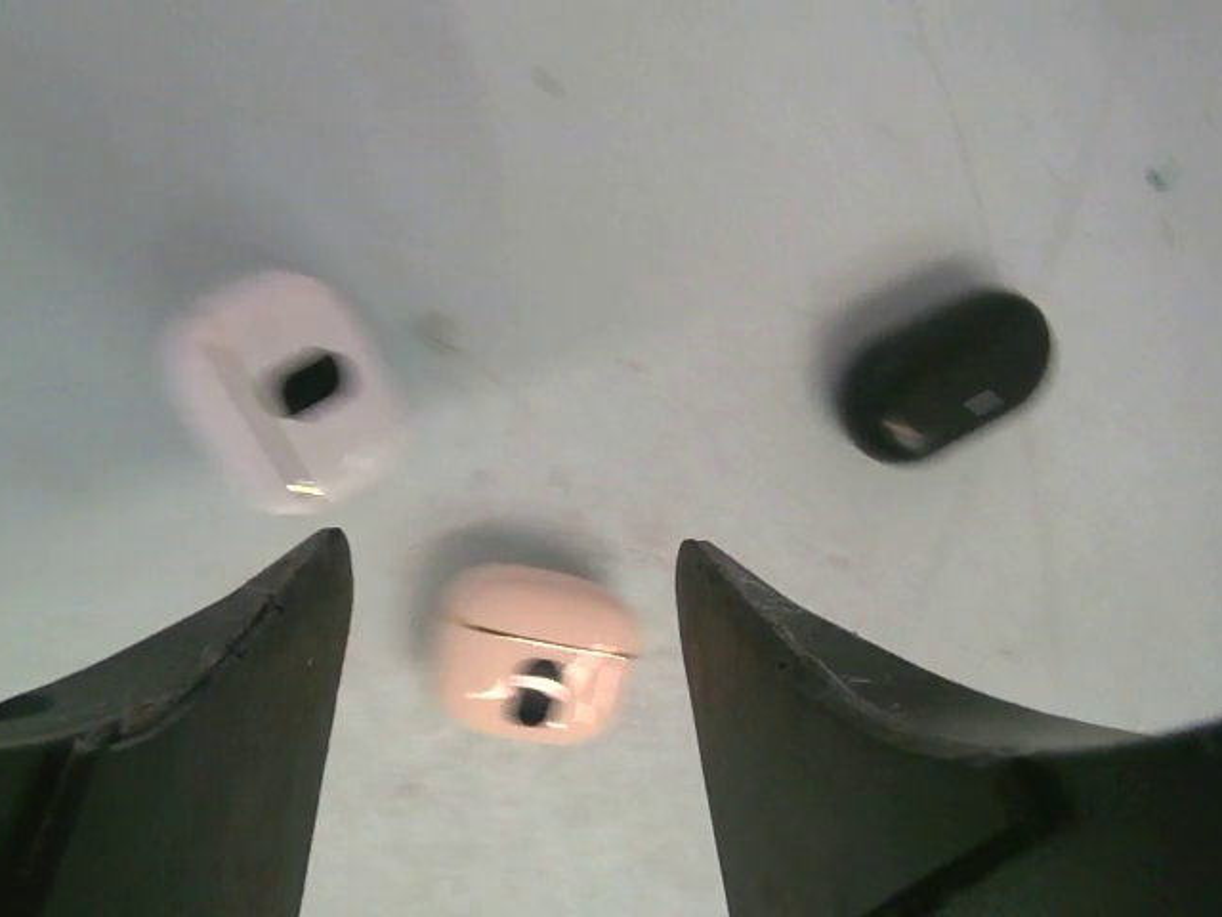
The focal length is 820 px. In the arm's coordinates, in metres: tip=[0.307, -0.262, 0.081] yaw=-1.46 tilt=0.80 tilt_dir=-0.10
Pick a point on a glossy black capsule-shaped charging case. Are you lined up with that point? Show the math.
Glossy black capsule-shaped charging case: pixel (951, 371)
Going straight down, the gripper lands at: (451, 499)
Error right in the picture ≈ 0.134 m
Error up in the picture ≈ 0.034 m
Picture right, in the arm's axes = (cos(yaw), sin(yaw)) = (cos(-1.46), sin(-1.46)) = (0.111, -0.994)
Picture up, in the arm's axes = (-sin(yaw), cos(yaw)) = (0.994, 0.111)
Move = error right * picture right + error up * picture up = 0.134 * (0.111, -0.994) + 0.034 * (0.994, 0.111) = (0.049, -0.129) m
Target = tip + move = (0.307, -0.262) + (0.049, -0.129) = (0.356, -0.391) m
Length of the move = sqrt(0.049^2 + (-0.129)^2) = 0.138 m
Lined up (within 0.02 m)? 0.138 >= 0.02, so no
